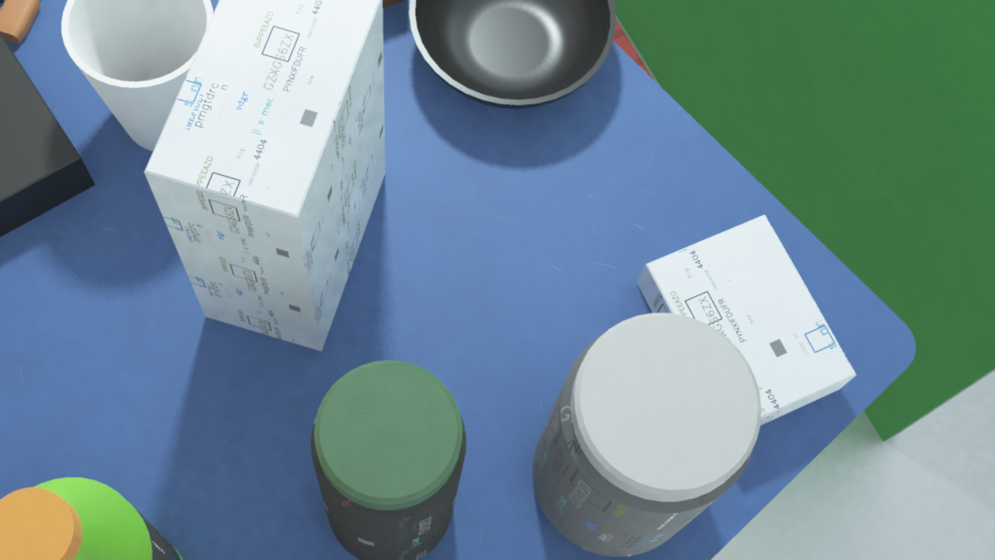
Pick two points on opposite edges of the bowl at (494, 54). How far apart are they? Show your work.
Real span ≈ 9.8 cm
Edges: (422, 54), (607, 54)
Apparent span = 607 - 422 = 185 px
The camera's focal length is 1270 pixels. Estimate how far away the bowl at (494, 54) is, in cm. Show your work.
Distance = focal length * real span / apparent span = 1270 * 9.8 / 185 = 67.3 cm
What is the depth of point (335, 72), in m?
0.50
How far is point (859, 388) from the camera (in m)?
0.65
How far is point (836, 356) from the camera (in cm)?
62.8
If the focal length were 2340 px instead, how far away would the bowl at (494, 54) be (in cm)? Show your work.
Distance = focal length * real span / apparent span = 2340 * 9.8 / 185 = 124.0 cm
